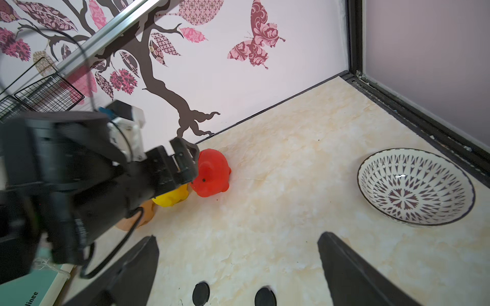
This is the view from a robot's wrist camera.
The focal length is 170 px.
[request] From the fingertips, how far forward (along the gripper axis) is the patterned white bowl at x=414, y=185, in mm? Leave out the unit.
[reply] 157
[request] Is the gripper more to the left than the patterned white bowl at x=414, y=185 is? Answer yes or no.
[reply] yes
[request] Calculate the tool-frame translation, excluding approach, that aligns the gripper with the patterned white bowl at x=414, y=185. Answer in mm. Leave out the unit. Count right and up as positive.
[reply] (276, -83)
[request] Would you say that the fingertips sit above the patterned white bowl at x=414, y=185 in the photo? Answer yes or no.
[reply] no
